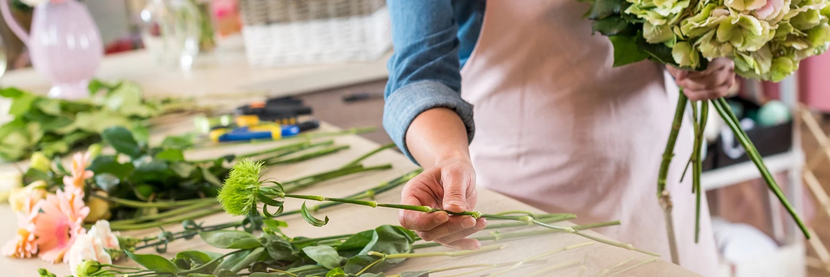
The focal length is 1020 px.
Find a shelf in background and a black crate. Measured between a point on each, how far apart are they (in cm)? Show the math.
Shelf in background: pixel (749, 170), depth ≈ 325.8 cm
Black crate: pixel (761, 142), depth ≈ 324.8 cm
Offset in the image plane ≈ 9.4 cm
Depth offset = 325.8 − 324.8 = 1.0 cm
Straight-line distance = √(offset in the image plane² + depth offset²) = √(9.4² + 1.0²) = 9.5 cm
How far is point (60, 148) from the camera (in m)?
2.212
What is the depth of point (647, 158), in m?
1.872
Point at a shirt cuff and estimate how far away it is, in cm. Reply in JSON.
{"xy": [419, 104], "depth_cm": 150.0}
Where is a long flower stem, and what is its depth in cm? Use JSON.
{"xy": [466, 212], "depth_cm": 120.0}
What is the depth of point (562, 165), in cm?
183.3
